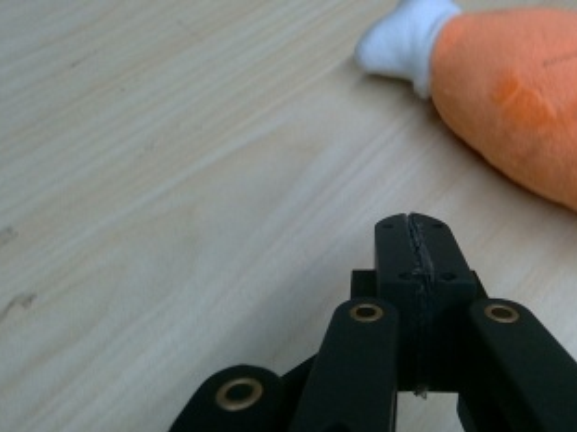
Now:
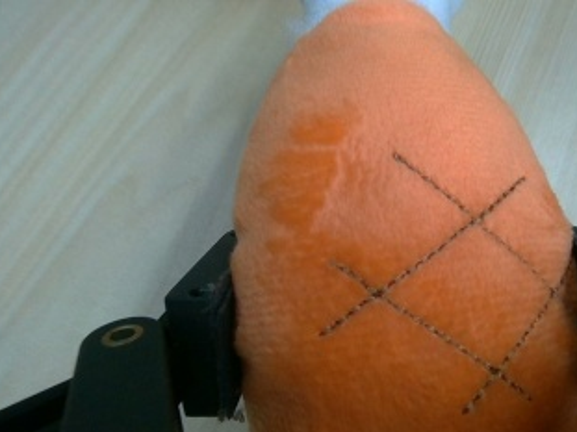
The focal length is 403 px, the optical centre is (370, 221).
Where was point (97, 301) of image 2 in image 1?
[352, 105]
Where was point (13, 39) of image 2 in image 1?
out of view
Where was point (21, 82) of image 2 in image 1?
out of view
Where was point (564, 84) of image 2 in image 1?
out of view
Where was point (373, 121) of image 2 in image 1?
out of view
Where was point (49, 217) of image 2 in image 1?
[333, 46]
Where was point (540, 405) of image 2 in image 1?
out of view
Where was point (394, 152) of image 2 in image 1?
out of view
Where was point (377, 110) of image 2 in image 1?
out of view
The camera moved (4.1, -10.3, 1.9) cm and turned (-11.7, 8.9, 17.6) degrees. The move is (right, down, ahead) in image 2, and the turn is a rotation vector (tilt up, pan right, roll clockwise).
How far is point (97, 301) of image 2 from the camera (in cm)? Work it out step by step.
Match in image 1: (352, 105)
Lens distortion: small
Corrected for the turn = (352, 105) rotated by (11.7, -8.9, -17.6) degrees = (233, 28)
Shift in y = 28 - 301 = -273 px
Pixels from centre = 28 - 221 = -193 px
Depth = (focal length * move down - pixels from centre * move ahead) / shift = (403 * (-10.3) - (-193) * 1.9) / (-273) = (-4150.9 - (-366.7)) / (-273) = -3784.2 / (-273) = 13.9 cm
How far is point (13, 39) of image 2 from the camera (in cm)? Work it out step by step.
Match in image 1: out of view, so can't triangulate
Depth by eye ≈ 15.6 cm
